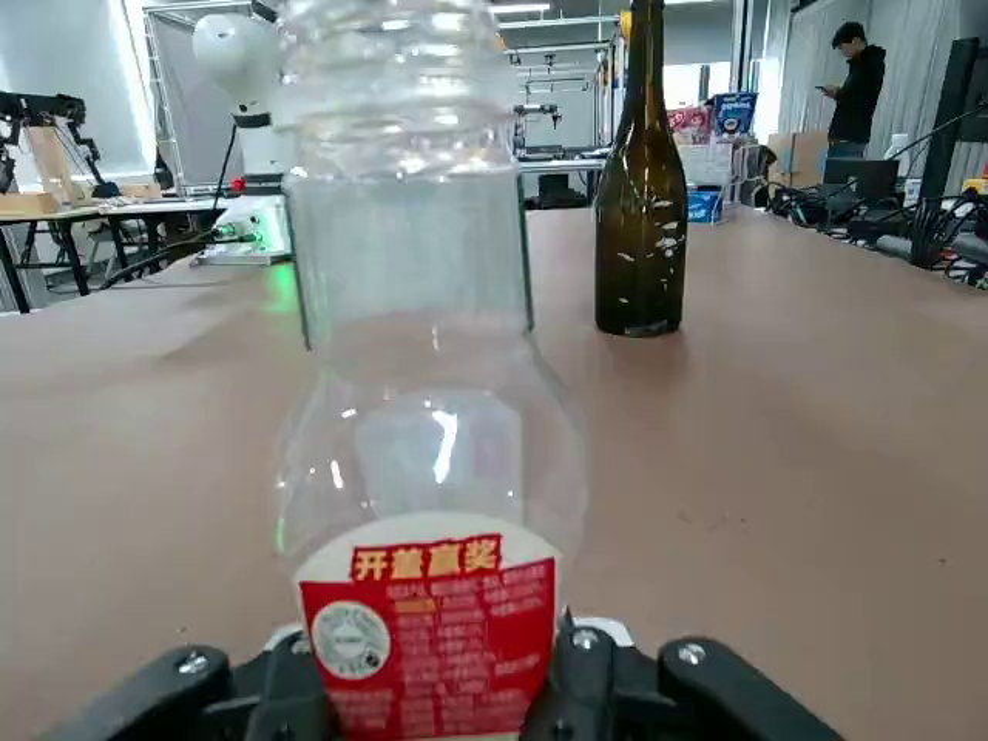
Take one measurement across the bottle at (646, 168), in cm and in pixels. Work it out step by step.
Real size ≈ 6.8 cm
Edges: (605, 168), (681, 168)
Size in pixels = 681 - 605 = 76 px
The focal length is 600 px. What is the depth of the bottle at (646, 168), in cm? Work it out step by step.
Distance from the camera = focal length × real size / size in pixels = 600 × 6.8 / 76 = 53.7 cm
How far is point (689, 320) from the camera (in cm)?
61.8
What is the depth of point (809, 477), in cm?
32.8
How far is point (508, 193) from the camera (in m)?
0.098
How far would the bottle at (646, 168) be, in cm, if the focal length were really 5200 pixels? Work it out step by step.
Distance from the camera = focal length × real size / size in pixels = 5200 × 6.8 / 76 = 465.3 cm
